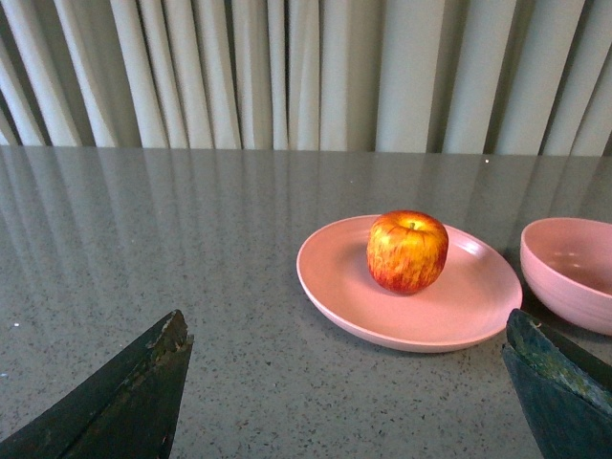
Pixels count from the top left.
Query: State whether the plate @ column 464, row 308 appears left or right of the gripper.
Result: Right
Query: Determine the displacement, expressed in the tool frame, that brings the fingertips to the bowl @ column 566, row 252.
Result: Right 24.6 cm; down 13.0 cm; forward 23.2 cm
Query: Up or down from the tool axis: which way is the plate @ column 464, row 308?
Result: Down
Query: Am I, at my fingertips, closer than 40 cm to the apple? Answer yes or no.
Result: Yes
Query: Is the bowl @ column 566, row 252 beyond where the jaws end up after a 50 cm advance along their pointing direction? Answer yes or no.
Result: No
